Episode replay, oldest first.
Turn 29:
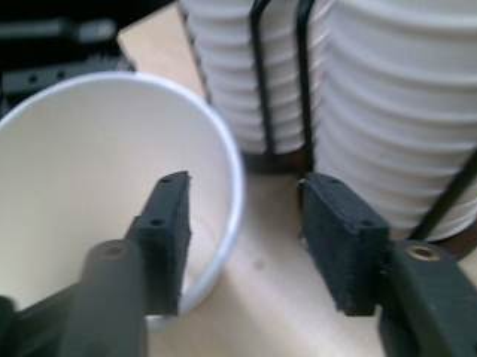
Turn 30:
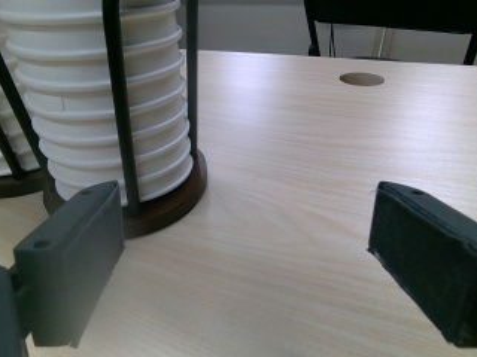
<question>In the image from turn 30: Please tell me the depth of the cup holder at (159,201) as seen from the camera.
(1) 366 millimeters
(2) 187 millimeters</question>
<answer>2</answer>
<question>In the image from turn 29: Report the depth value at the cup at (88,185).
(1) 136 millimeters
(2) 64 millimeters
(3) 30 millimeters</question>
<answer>1</answer>
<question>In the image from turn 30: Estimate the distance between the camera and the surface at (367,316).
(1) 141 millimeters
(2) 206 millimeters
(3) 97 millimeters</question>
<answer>1</answer>
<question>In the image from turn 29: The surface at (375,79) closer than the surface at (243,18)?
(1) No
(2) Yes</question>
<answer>2</answer>
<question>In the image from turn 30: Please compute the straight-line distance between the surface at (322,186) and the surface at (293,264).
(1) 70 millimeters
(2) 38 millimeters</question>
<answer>1</answer>
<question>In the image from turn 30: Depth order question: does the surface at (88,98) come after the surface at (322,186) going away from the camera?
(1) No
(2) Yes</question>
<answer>1</answer>
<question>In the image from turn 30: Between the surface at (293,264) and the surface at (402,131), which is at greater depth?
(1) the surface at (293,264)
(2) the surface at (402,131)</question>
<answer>2</answer>
